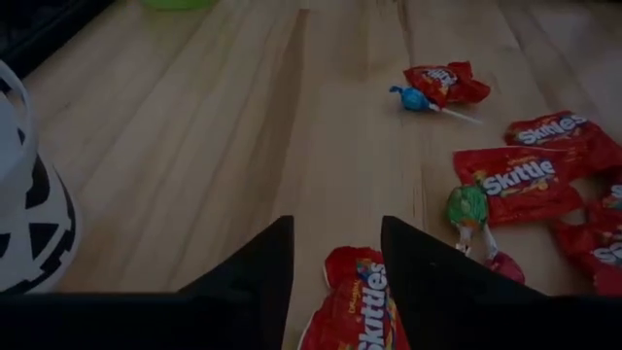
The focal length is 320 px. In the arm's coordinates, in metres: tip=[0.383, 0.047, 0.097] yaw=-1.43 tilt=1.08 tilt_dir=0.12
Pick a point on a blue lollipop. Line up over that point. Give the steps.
Blue lollipop: pixel (413, 99)
Where the gripper would land: (327, 316)
Offset right in the picture ~ 0.085 m
Offset up in the picture ~ 0.190 m
Picture right, in the arm's axes = (cos(yaw), sin(yaw)) = (cos(-1.43), sin(-1.43)) = (0.140, -0.990)
Picture up, in the arm's axes = (-sin(yaw), cos(yaw)) = (0.990, 0.140)
Move = offset right * picture right + offset up * picture up = 0.085 * (0.140, -0.990) + 0.190 * (0.990, 0.140) = (0.200, -0.058) m
New position = tip + move = (0.383, 0.047) + (0.200, -0.058) = (0.583, -0.011) m
Distance to move = sqrt(0.200**2 + (-0.058)**2) = 0.208 m
Lined up to begin with (within 0.02 m)? 0.208 >= 0.02, so no
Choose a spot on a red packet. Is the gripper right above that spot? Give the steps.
Red packet: pixel (355, 301)
Where the gripper would land: (327, 316)
Offset right in the picture ~ 0.015 m
Offset up in the picture ~ 0.007 m
Picture right, in the arm's axes = (cos(yaw), sin(yaw)) = (cos(-1.43), sin(-1.43)) = (0.140, -0.990)
Picture up, in the arm's axes = (-sin(yaw), cos(yaw)) = (0.990, 0.140)
Move = offset right * picture right + offset up * picture up = 0.015 * (0.140, -0.990) + 0.007 * (0.990, 0.140) = (0.009, -0.014) m
New position = tip + move = (0.383, 0.047) + (0.009, -0.014) = (0.392, 0.033) m
Distance to move = sqrt(0.009**2 + (-0.014)**2) = 0.017 m
Lined up (within 0.02 m)? 0.017 < 0.02, so yes
